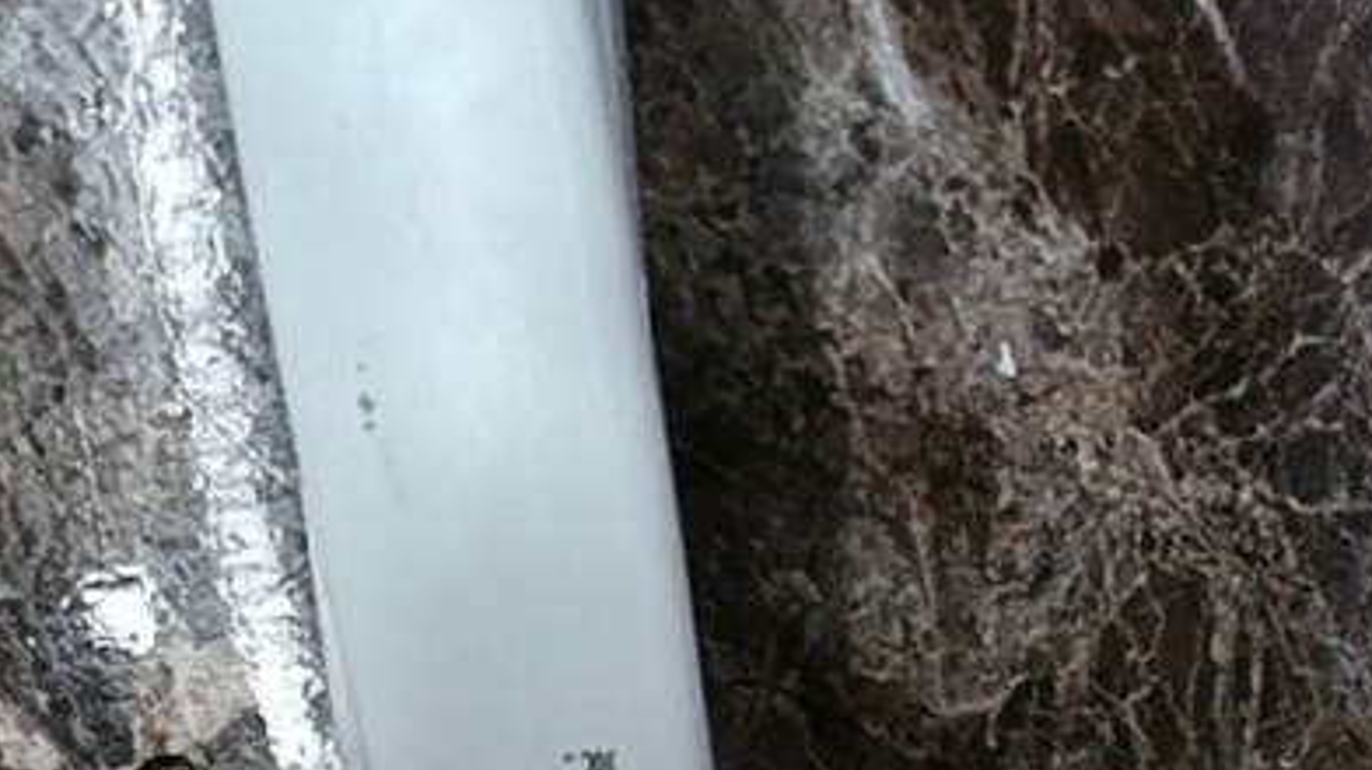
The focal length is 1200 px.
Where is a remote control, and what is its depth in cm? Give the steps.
Position in the image: (442, 250)
Endpoints: (263, 283), (637, 228)
Apparent span = √((637 − 263)² + (283 − 228)²) = 378 px
True span ≈ 2.8 cm
Distance = focal length × true span / apparent span = 1200 × 2.8 / 378 = 8.9 cm
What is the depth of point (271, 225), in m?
0.087
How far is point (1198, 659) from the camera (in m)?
0.109
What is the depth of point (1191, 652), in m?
0.109
